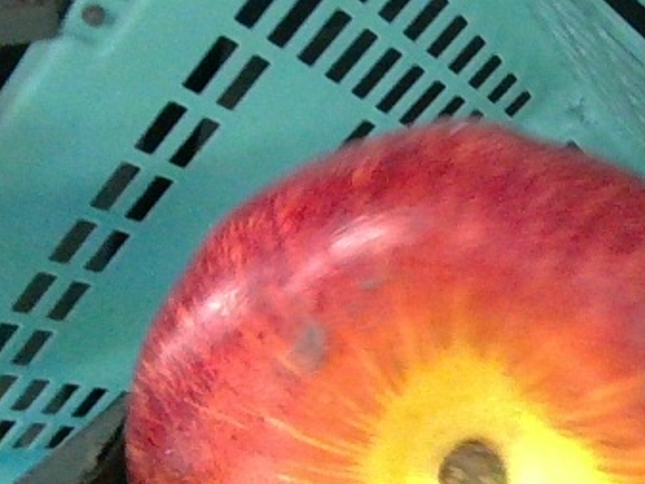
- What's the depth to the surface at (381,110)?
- 32.9 cm
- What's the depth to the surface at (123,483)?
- 8.4 cm
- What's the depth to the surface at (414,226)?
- 6.6 cm
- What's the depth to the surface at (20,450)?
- 36.5 cm
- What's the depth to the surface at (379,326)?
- 6.6 cm
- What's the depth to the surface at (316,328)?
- 6.8 cm
